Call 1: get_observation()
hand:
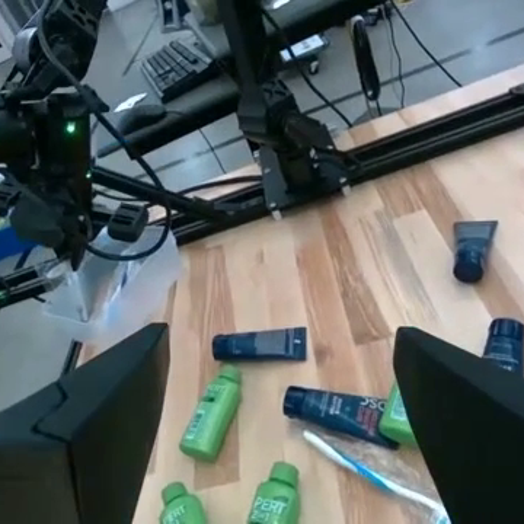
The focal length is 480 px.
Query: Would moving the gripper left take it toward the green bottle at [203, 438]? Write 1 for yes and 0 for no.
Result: 1
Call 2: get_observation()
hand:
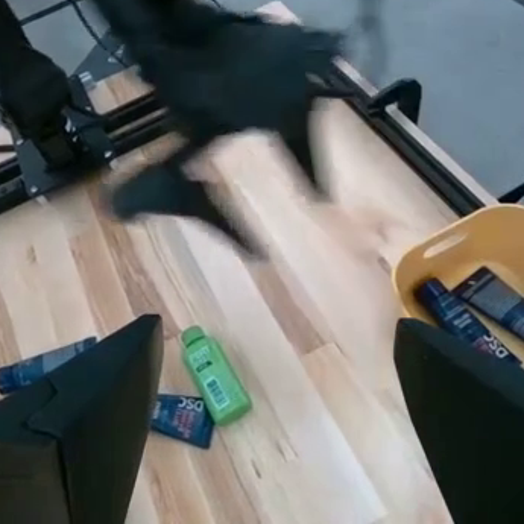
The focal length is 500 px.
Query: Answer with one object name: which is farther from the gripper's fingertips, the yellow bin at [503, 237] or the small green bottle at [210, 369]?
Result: the yellow bin
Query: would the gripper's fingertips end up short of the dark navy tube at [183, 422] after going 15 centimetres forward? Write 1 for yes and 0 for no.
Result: 1
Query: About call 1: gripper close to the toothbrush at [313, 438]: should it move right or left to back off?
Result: left
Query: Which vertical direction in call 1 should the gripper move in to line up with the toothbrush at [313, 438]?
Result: down
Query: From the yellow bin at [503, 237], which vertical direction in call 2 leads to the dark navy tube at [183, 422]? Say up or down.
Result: down
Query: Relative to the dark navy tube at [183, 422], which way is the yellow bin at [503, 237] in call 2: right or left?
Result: right
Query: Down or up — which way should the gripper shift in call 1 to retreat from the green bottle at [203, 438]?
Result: up
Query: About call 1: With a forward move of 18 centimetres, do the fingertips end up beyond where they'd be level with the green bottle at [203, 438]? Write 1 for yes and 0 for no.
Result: 0
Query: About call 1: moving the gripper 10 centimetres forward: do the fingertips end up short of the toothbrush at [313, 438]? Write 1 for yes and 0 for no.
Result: 1
